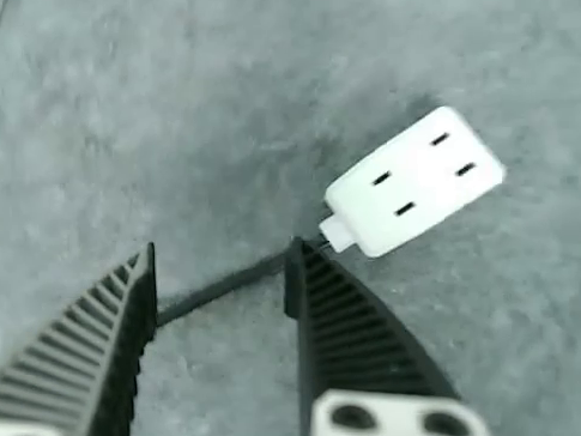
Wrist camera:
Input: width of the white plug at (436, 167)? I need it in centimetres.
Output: Just about 3.0 centimetres.
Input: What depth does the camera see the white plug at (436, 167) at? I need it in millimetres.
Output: The white plug at (436, 167) sits about 176 millimetres away.
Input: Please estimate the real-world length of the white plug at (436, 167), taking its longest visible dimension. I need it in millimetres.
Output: Roughly 59 millimetres.
